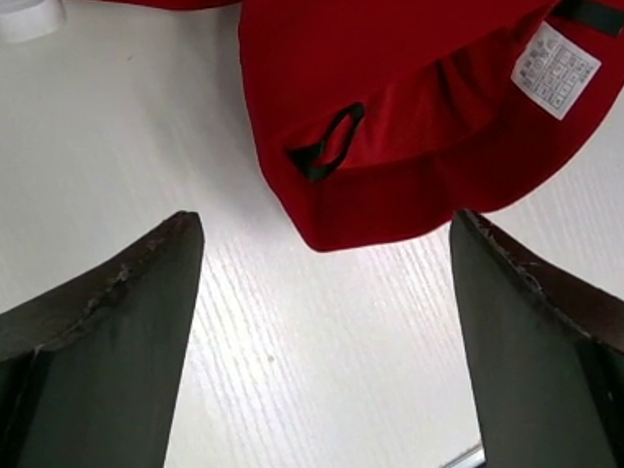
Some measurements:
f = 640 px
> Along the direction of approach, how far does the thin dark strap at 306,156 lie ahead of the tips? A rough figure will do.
Roughly 93mm
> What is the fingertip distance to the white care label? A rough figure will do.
Roughly 156mm
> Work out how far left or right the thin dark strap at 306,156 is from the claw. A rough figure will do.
4mm to the left
